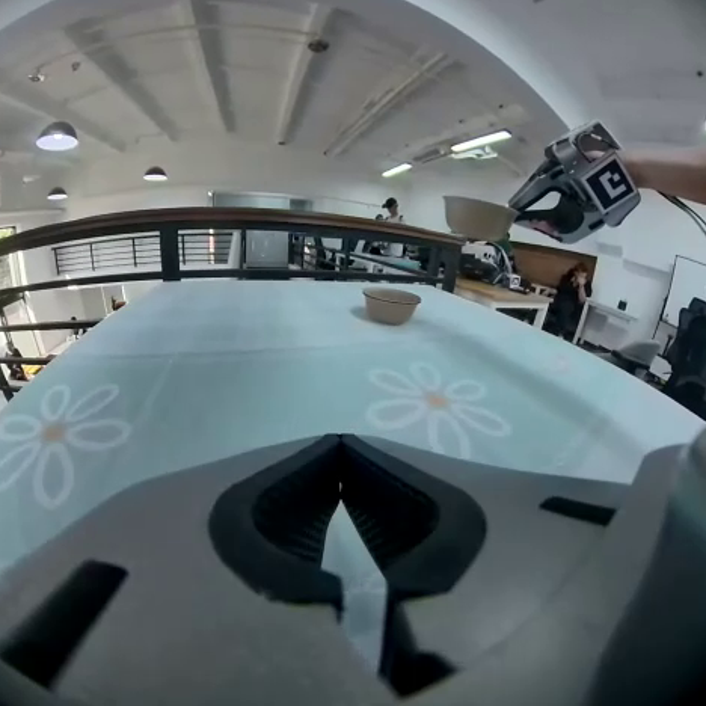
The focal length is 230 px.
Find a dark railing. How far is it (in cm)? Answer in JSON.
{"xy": [231, 227], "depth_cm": 73.3}
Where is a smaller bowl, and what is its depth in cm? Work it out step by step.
Location: (391, 303)
Edges: (363, 299), (413, 311)
Span in the image = √((413 − 363)² + (311 − 299)²) = 51 px
Real span ≈ 9.7 cm
Depth = focal length × real span ÷ span in the image = 230 × 9.7 ÷ 51 = 43.7 cm
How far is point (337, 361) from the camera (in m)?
0.289
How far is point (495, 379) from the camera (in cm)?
27.4
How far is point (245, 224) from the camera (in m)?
0.739
